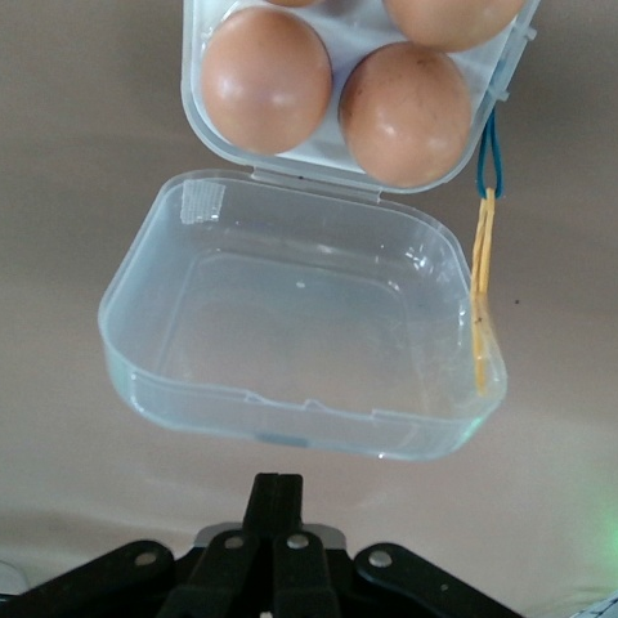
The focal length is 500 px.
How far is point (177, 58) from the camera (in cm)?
18.8
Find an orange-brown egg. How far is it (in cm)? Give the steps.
Pixel: (267, 65)
Endpoints: (201, 81), (331, 81)
Apparent span = 331 - 201 = 130 px
Physical span ≈ 4.1 cm
Distance = focal length · physical span / apparent span = 500 · 4.1 / 130 = 15.8 cm
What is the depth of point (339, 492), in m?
0.40
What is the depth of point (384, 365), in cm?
18.5
